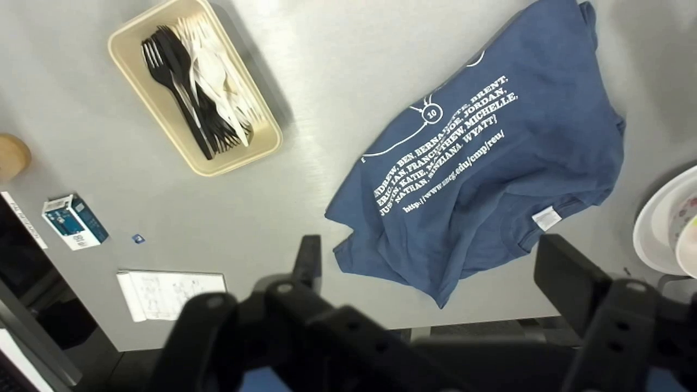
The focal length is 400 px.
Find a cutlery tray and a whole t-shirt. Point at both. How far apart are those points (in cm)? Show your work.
Cutlery tray: at (196, 92), depth ≈ 56.2 cm
Whole t-shirt: at (490, 147), depth ≈ 58.1 cm
Difference in the image plane ≈ 42.7 cm
Depth difference = 58.1 − 56.2 = 1.9 cm
Total distance = √(difference in the image plane² + depth difference²) = √(42.7² + 1.9²) = 42.7 cm
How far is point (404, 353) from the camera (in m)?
0.08
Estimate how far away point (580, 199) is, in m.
0.61
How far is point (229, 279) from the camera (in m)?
0.77
